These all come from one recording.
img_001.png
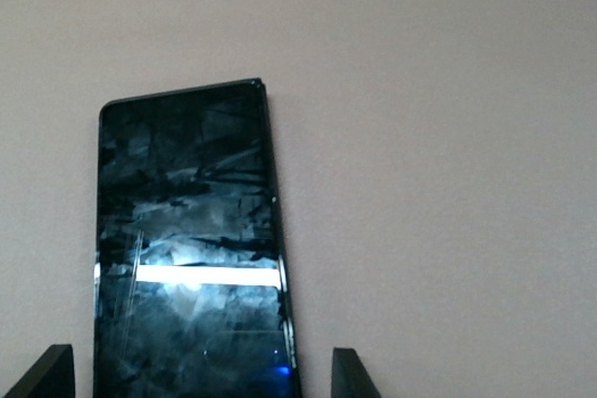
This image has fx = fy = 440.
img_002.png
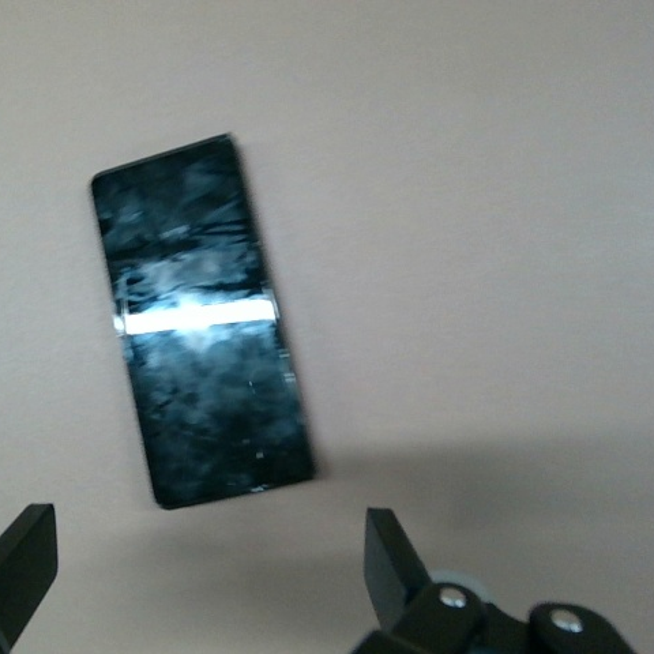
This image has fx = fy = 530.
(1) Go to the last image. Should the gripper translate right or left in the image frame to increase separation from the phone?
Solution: right
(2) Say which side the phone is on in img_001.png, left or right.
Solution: left
